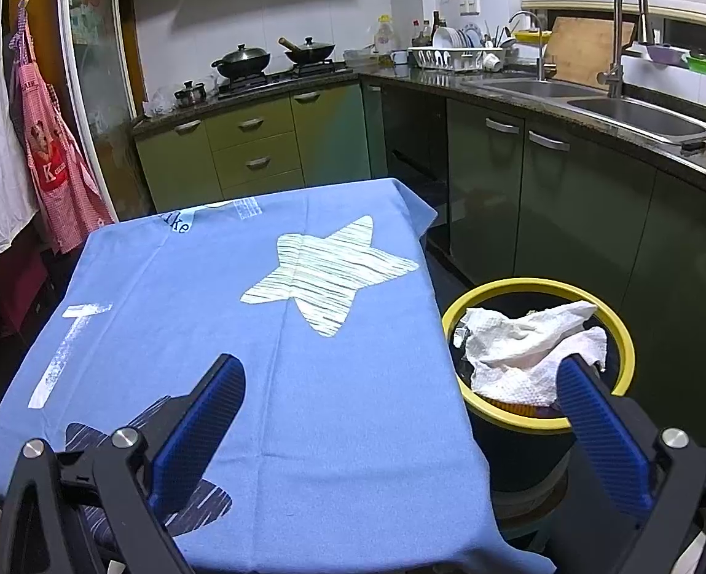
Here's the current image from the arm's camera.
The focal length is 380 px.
Which one is more distant from the lens: point (291, 104) or point (697, 152)?
point (291, 104)
Does point (137, 341) sit beyond the 20 cm mark from the camera?
yes
Camera distance of point (415, 441) (cm)? No need to be exact.
around 27 cm
